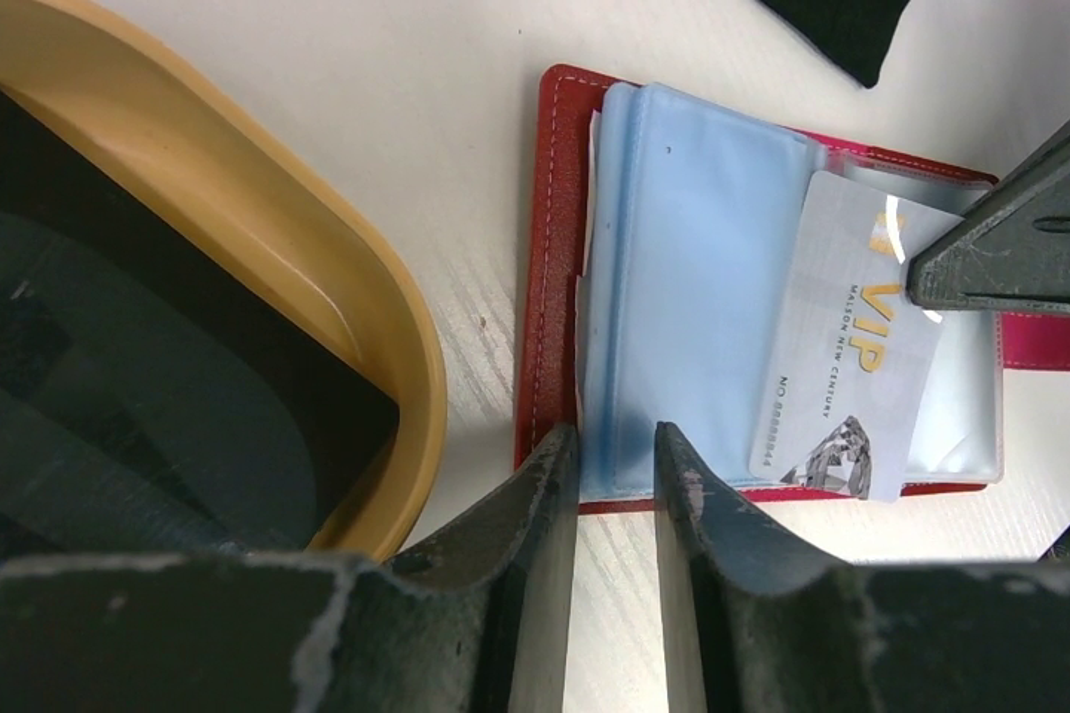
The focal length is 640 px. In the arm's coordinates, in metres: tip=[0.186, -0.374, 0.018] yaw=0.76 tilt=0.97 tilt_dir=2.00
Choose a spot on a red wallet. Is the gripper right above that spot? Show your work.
Red wallet: at (1048, 342)
Going straight down, the gripper lands at: (615, 438)
Offset right in the image ~ 0.170 m
Offset up in the image ~ 0.023 m
Image right, in the arm's axes = (cos(yaw), sin(yaw)) = (cos(0.76), sin(0.76)) = (0.725, 0.689)
Image up, in the arm's axes = (-sin(yaw), cos(yaw)) = (-0.689, 0.725)
Move = offset right * image right + offset up * image up = 0.170 * (0.725, 0.689) + 0.023 * (-0.689, 0.725) = (0.107, 0.134) m
New position = tip + move = (0.186, -0.374) + (0.107, 0.134) = (0.293, -0.240) m
Distance to move = sqrt(0.107**2 + 0.134**2) = 0.171 m
Lined up (within 0.02 m)? 0.171 >= 0.02, so no
